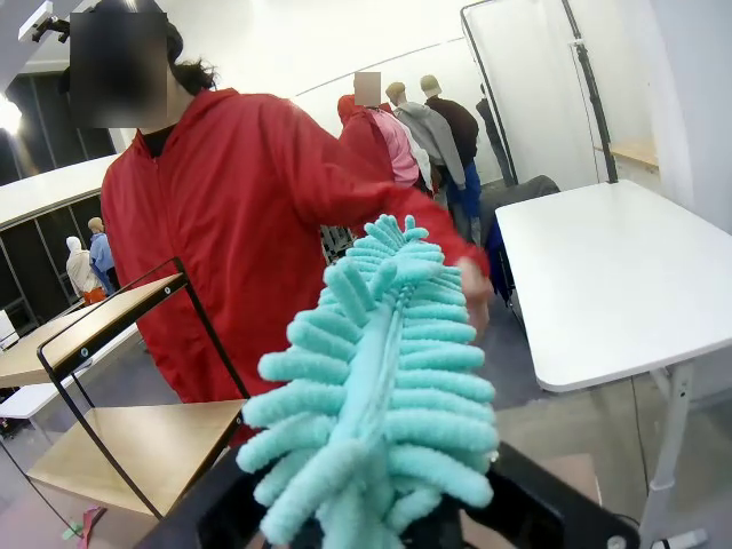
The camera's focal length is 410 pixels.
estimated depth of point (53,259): 18 ft
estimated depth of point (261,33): 17 ft
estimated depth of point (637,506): 3 ft
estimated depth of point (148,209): 2 ft
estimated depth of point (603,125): 4 ft
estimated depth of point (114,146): 20 ft
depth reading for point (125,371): 12 ft
